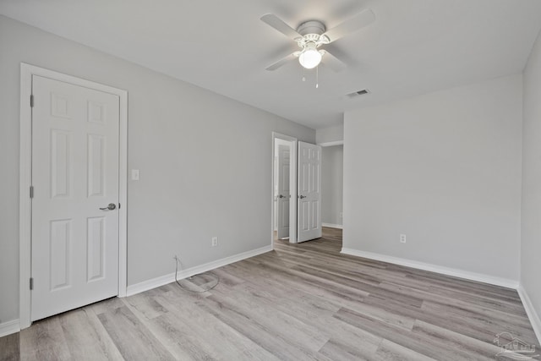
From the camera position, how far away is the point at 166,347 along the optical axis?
69.5 inches

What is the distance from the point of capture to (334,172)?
6902 millimetres

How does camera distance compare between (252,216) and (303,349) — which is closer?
(303,349)

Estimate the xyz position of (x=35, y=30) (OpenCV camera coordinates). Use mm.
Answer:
(-2005, -1279, 2031)

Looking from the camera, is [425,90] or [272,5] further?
[425,90]

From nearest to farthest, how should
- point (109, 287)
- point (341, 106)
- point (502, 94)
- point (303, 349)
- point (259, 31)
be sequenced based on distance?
point (303, 349) < point (259, 31) < point (109, 287) < point (502, 94) < point (341, 106)

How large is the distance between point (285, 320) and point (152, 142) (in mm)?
2349

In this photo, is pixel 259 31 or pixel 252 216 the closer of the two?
pixel 259 31

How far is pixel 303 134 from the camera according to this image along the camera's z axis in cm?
509

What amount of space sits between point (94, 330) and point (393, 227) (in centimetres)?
381

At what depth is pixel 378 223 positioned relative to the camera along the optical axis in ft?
12.6

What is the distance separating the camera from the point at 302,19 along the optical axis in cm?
189

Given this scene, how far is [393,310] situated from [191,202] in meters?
2.57

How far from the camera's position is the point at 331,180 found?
6906 mm

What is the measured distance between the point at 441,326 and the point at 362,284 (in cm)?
92

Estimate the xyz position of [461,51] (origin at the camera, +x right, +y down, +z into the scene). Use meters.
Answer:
(1.86, -1.25, 2.32)

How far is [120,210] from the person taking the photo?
2500 mm

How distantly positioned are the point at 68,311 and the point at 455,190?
15.0 ft

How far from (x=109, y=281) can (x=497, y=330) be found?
11.7 ft

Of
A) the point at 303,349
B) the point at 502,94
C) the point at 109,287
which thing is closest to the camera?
the point at 303,349

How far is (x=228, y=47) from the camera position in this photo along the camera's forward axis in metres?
2.30

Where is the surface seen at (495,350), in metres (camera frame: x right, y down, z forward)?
(1.64, 1.23, 1.73)

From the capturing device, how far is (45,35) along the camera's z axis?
6.82 feet
